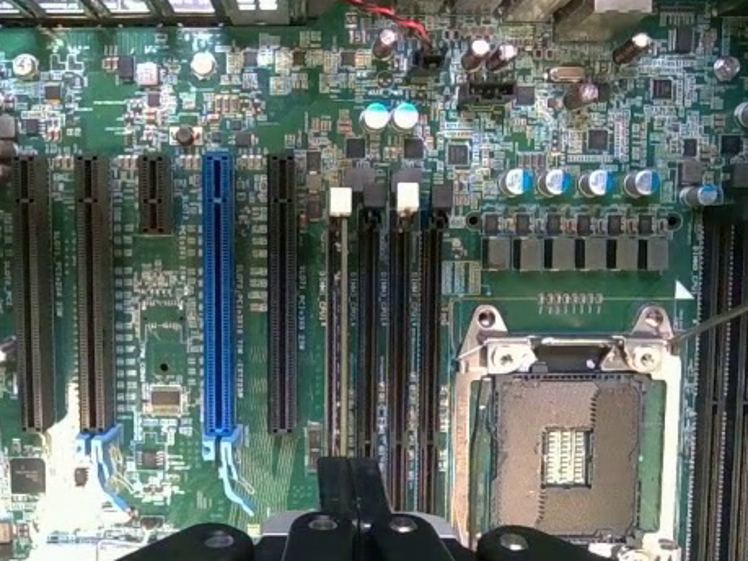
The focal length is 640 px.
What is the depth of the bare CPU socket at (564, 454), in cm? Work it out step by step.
Actual size: about 4.9 cm
Endpoints: (493, 453), (637, 457)
Size in pixels = sqrt((637 - 493)^2 + (457 - 453)^2) = 144 px
Distance = focal length * actual size / size in pixels = 640 * 4.9 / 144 = 21.8 cm
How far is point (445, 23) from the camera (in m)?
0.206
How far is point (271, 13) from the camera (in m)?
0.196
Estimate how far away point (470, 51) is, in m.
0.198
